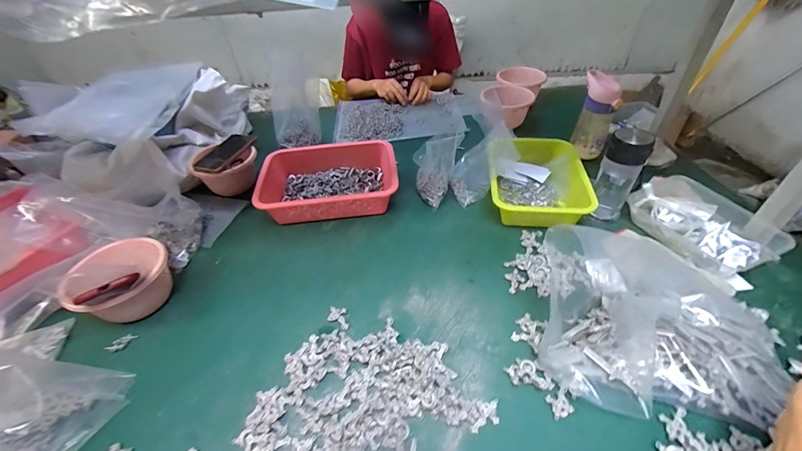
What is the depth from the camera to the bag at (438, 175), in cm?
75.9
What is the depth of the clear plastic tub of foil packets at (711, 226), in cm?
64.4
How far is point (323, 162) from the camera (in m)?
0.756
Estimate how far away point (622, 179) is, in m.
0.624
